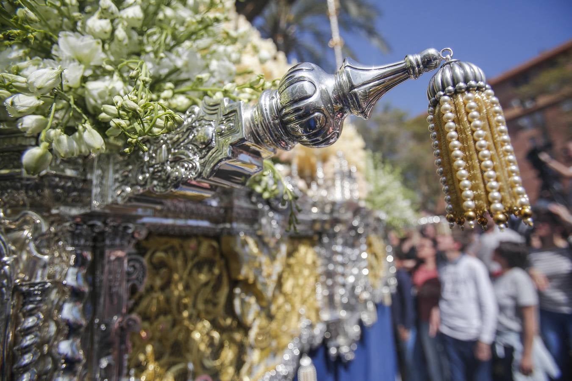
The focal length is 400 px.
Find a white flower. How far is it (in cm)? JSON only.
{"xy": [80, 48], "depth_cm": 42.3}
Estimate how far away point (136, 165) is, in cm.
46.0
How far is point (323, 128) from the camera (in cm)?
38.0
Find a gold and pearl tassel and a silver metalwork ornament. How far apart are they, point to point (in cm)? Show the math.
Gold and pearl tassel: at (473, 150), depth ≈ 34.5 cm
Silver metalwork ornament: at (253, 131), depth ≈ 39.7 cm
Offset across the image ≈ 19.4 cm
Depth offset = 39.7 - 34.5 = 5.2 cm
Total distance = √(offset across the image² + depth offset²) = √(19.4² + 5.2²) = 20.1 cm
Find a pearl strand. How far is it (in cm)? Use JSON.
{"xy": [509, 158], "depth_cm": 33.9}
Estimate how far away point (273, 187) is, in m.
0.602
